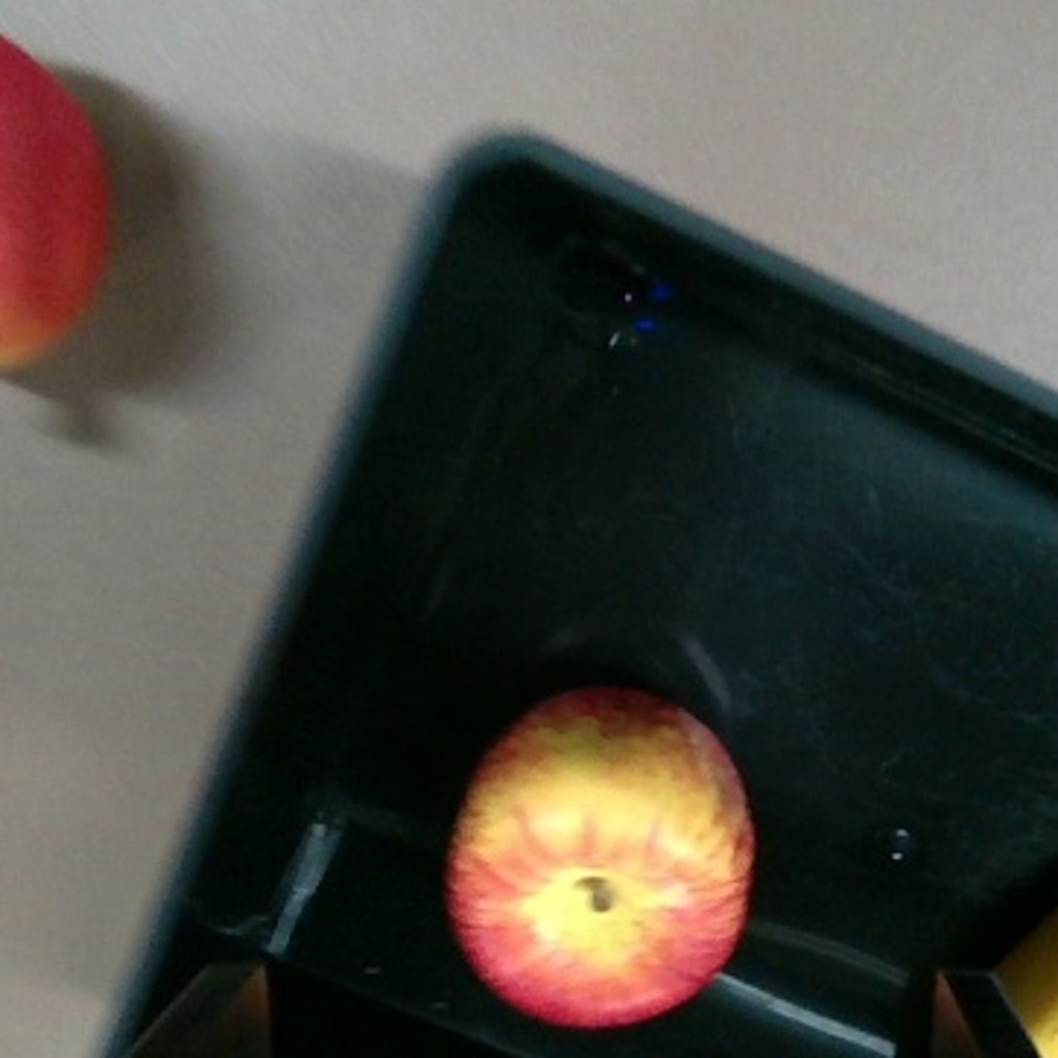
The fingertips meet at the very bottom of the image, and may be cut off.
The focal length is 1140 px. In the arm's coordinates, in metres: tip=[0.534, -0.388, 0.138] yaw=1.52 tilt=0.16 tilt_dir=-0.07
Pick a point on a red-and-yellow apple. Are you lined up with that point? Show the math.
Red-and-yellow apple: pixel (603, 854)
Spot straight below the gripper: (624, 803)
Gap right in the image ~ -0.004 m
Gap up in the image ~ -0.011 m
Image right, in the arm's axes = (cos(yaw), sin(yaw)) = (cos(1.52), sin(1.52)) = (0.051, 0.999)
Image up, in the arm's axes = (-sin(yaw), cos(yaw)) = (-0.999, 0.051)
Move = gap right * image right + gap up * image up = -0.004 * (0.051, 0.999) + (-0.011) * (-0.999, 0.051) = (0.011, -0.005) m
Target = tip + move = (0.534, -0.388) + (0.011, -0.005) = (0.545, -0.393) m
Distance to move = sqrt(0.011**2 + (-0.005)**2) = 0.012 m
Lined up (within 0.02 m)? 0.012 < 0.02, so yes
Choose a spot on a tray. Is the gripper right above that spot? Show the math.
Tray: pixel (898, 591)
Spot straight below the gripper: (624, 803)
Gap right in the image ~ 0.070 m
Gap up in the image ~ 0.030 m
Image right, in the arm's axes = (cos(yaw), sin(yaw)) = (cos(1.52), sin(1.52)) = (0.051, 0.999)
Image up, in the arm's axes = (-sin(yaw), cos(yaw)) = (-0.999, 0.051)
Move = gap right * image right + gap up * image up = 0.070 * (0.051, 0.999) + 0.030 * (-0.999, 0.051) = (-0.026, 0.071) m
Target = tip + move = (0.534, -0.388) + (-0.026, 0.071) = (0.508, -0.317) m
Distance to move = sqrt((-0.026)**2 + 0.071**2) = 0.076 m
Lined up (within 0.02 m)? 0.076 >= 0.02, so no
